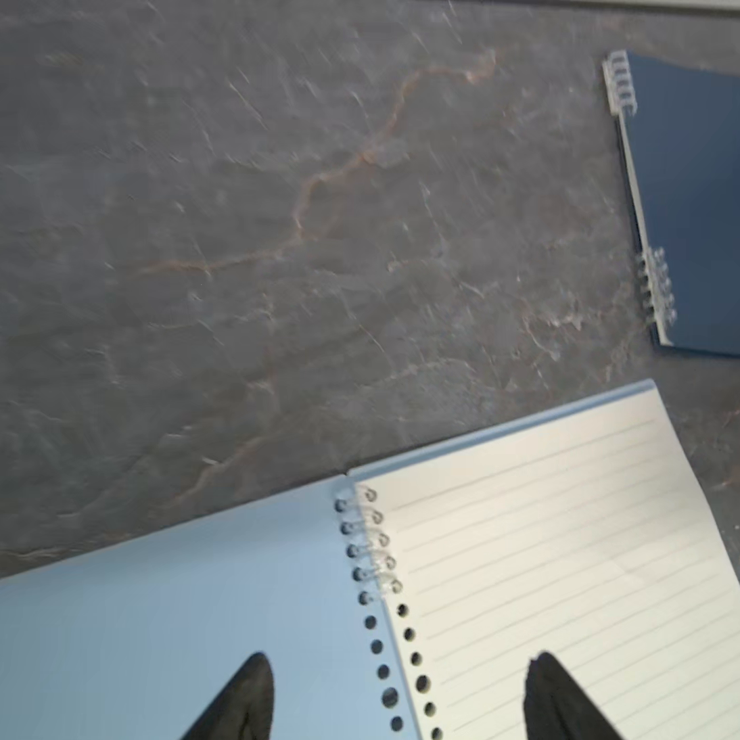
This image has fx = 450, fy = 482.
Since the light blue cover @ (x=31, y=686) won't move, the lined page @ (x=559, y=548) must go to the left in the image to meet it.
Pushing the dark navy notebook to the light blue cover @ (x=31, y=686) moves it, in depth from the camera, closer
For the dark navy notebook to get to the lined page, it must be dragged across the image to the left.
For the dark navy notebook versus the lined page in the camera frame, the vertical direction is up.
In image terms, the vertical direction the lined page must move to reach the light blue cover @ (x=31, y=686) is down.
